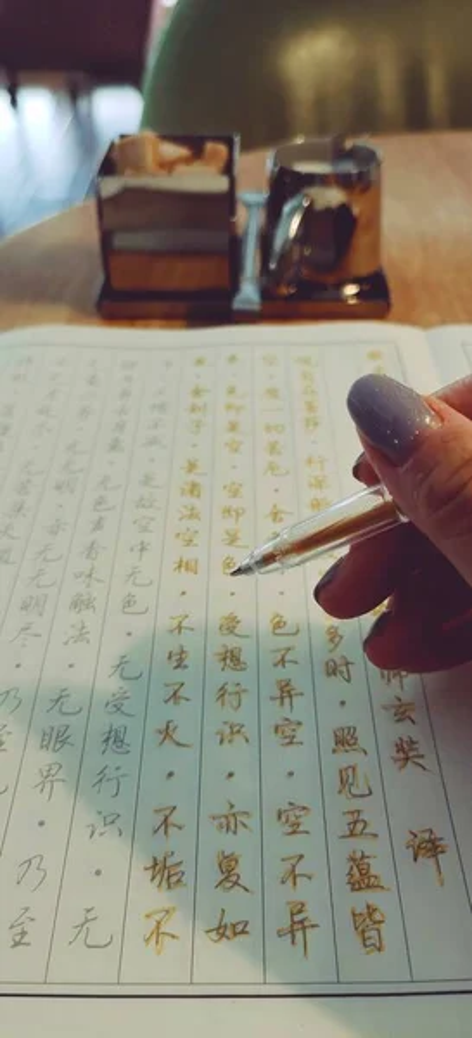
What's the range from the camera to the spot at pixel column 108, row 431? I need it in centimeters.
Around 44.3 cm
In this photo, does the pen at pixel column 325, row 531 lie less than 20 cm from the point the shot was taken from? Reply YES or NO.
NO
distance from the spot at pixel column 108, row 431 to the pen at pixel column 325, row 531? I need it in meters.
Around 0.123 m
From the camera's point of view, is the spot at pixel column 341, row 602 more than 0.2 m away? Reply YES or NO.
YES
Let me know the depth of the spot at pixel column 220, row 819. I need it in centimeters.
Around 31.5 cm
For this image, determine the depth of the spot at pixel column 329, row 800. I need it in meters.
Around 0.317 m
